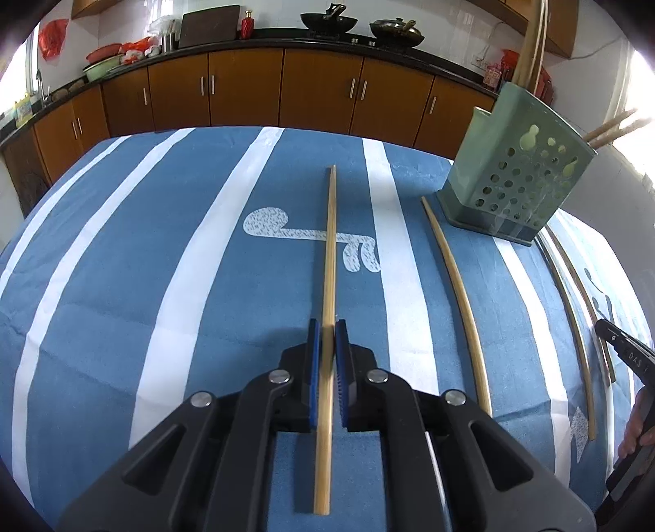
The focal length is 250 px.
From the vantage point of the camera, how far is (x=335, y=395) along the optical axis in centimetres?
11.2

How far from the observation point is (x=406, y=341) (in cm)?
13.6

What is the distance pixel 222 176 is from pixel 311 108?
115.4cm

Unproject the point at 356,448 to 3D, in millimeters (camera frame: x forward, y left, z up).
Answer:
(96, -14, -86)

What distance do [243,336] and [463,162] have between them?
0.227 metres

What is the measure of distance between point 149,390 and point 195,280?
7.3cm

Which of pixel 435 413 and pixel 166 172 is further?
pixel 166 172

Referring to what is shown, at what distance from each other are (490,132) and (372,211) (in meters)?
0.125

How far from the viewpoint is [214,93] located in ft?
3.201

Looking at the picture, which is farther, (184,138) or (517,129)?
(184,138)

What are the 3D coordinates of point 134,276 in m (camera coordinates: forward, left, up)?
(0.133, 0.130, -0.007)

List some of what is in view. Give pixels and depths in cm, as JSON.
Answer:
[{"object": "green perforated utensil holder", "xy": [512, 172], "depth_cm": 16.2}, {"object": "long wooden chopstick", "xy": [330, 246], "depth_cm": 17.0}]

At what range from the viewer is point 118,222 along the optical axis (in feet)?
0.525

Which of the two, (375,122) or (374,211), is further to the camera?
(375,122)

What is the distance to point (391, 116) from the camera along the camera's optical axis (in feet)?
3.737

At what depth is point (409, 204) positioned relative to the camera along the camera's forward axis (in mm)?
224

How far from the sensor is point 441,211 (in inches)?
8.92

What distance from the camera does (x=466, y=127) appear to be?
1142 millimetres
